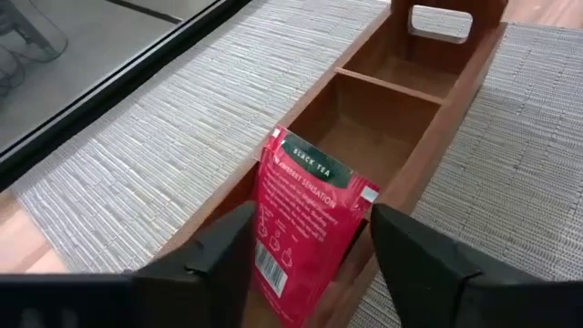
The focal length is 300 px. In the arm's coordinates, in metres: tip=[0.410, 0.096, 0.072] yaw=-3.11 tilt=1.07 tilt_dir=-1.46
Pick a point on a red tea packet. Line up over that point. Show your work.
Red tea packet: at (305, 238)
Spot straight below the gripper: (322, 225)
Offset right in the picture ≈ -0.008 m
Offset up in the picture ≈ -0.002 m
Picture right, in the arm's axes = (cos(yaw), sin(yaw)) = (cos(-3.11), sin(-3.11)) = (-1.000, -0.032)
Picture up, in the arm's axes = (-sin(yaw), cos(yaw)) = (0.032, -1.000)
Move = offset right * picture right + offset up * picture up = -0.008 * (-1.000, -0.032) + (-0.002) * (0.032, -1.000) = (0.008, 0.002) m
Goal = tip + move = (0.410, 0.096) + (0.008, 0.002) = (0.418, 0.098) m
Distance to move = sqrt(0.008^2 + 0.002^2) = 0.008 m
Lined up before the move (within 0.02 m)? 0.008 < 0.02, so yes
